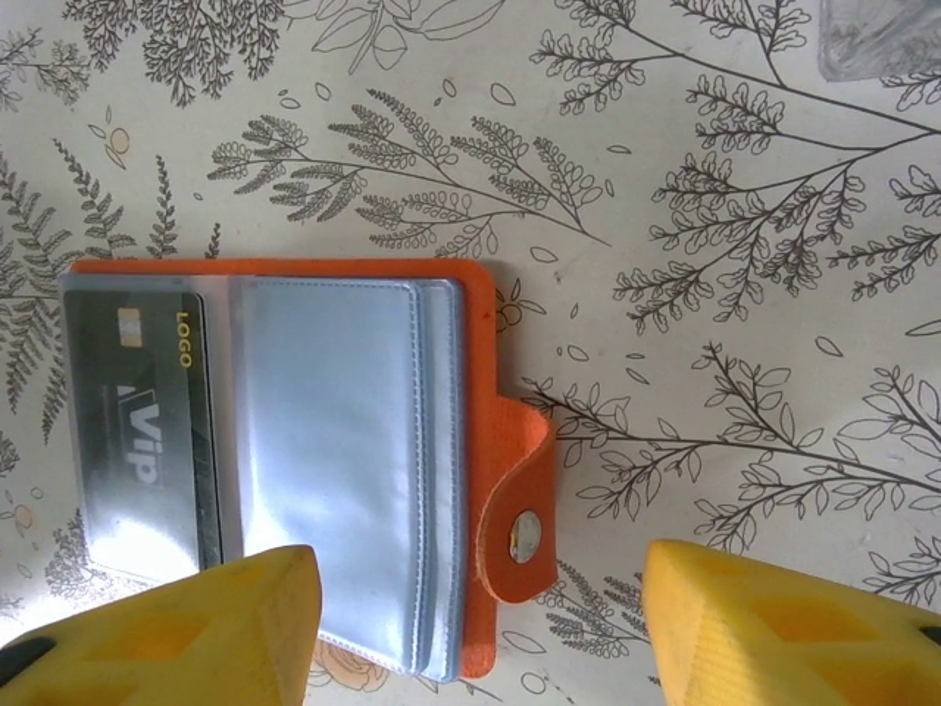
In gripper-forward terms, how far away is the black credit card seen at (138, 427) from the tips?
Something like 7.3 centimetres.
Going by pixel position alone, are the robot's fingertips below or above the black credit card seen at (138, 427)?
The robot's fingertips appear below the black credit card seen at (138, 427) in the frame.
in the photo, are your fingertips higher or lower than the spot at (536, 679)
The fingertips are higher in the photo.
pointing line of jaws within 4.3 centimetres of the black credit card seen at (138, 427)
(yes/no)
No.
